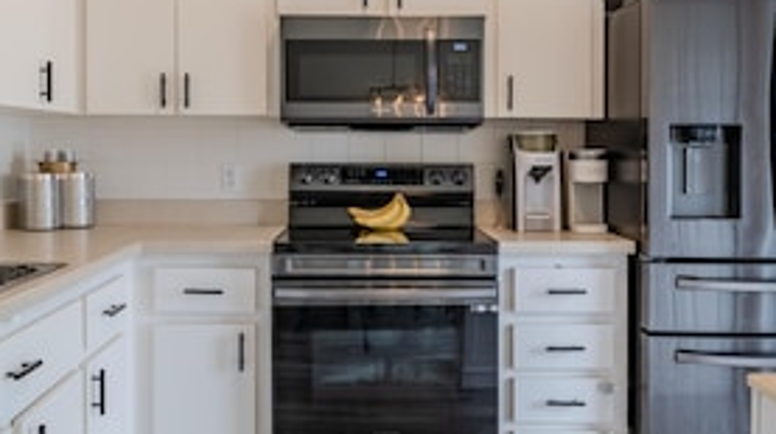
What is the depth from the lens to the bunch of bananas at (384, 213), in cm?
340.2
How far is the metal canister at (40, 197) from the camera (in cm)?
328.5
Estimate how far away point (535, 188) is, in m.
3.30
